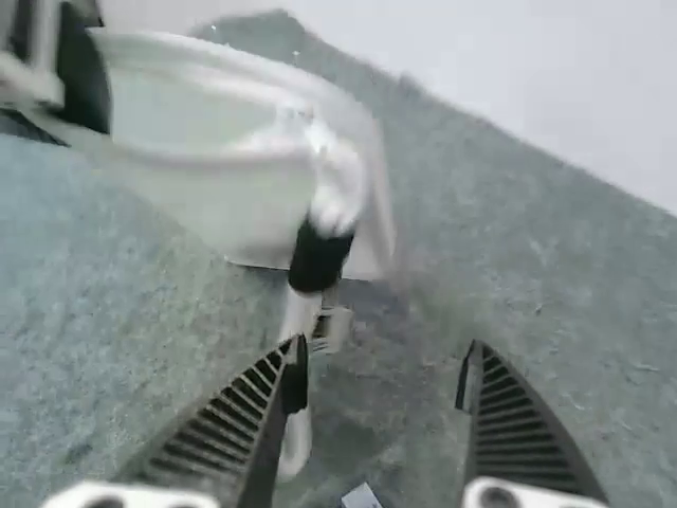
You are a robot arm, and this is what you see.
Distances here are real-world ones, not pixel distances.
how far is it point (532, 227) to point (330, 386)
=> 21.3 centimetres
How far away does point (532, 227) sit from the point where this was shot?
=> 38.5 centimetres
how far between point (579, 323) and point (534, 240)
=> 7.8 centimetres
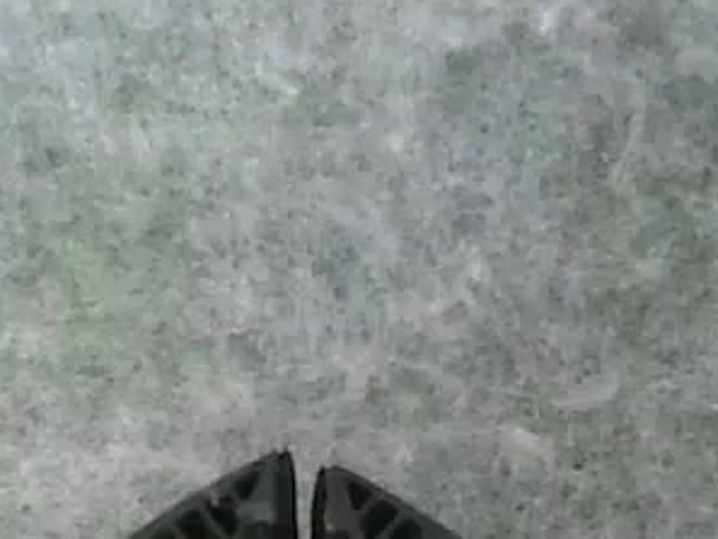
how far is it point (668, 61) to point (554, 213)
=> 2.7 centimetres
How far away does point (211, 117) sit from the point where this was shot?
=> 14.7 centimetres
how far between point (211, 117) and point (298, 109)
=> 1.2 centimetres
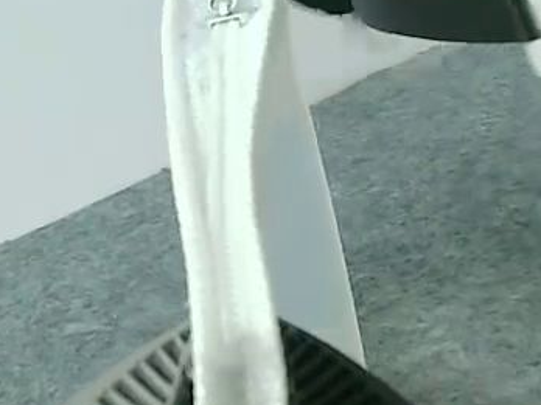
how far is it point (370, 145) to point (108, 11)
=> 19.7 centimetres
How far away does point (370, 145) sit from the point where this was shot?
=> 39.8 centimetres
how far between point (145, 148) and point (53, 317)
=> 13.1 centimetres
